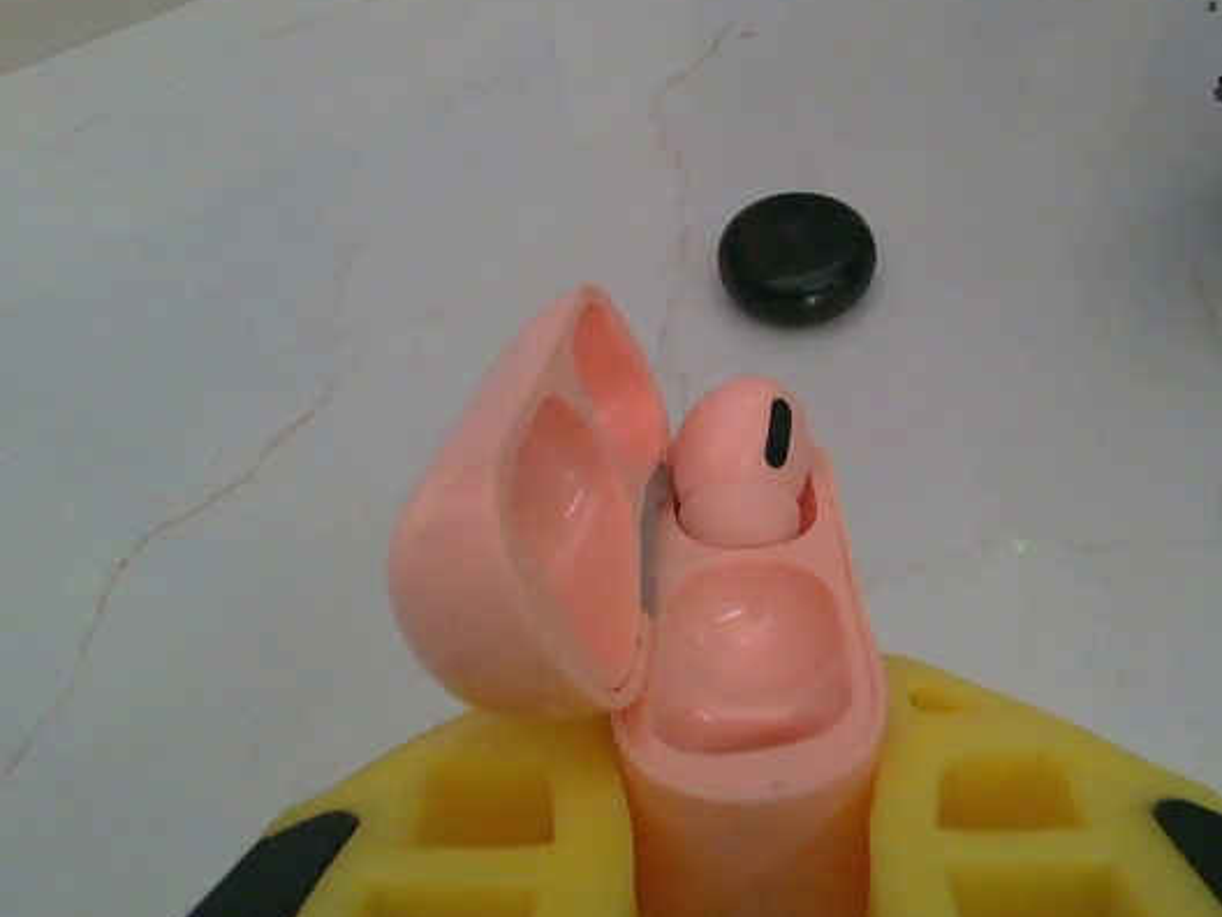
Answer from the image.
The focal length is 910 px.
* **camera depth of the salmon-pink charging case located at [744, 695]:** 7 cm.
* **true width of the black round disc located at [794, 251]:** 5 cm.
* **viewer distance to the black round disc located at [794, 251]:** 28 cm.
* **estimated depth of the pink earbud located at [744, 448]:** 9 cm.
